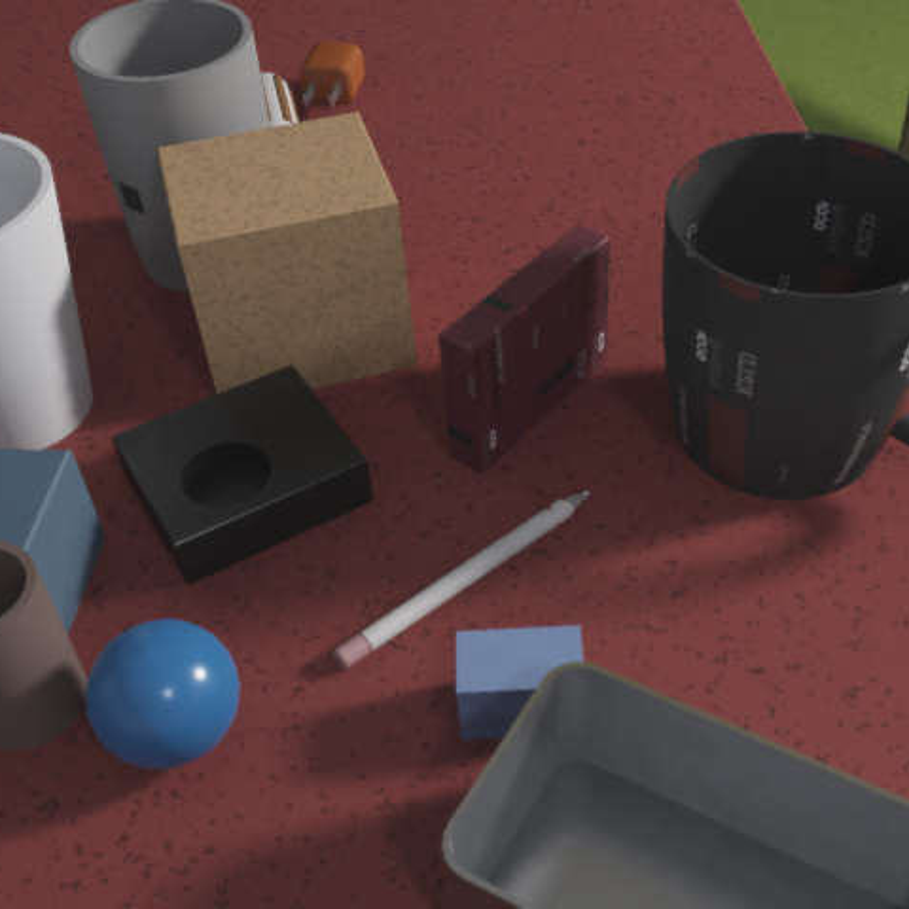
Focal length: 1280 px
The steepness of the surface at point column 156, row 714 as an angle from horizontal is 52°.
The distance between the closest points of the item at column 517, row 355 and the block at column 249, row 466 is 1.3 in.
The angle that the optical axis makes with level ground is 45°.
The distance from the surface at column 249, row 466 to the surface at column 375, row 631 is 3.5 in.
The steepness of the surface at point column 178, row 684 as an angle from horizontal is 38°.
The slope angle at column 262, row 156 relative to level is 0°.
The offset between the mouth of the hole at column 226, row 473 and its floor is 0.4 in.
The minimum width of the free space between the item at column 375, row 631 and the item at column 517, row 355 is 1.2 in.
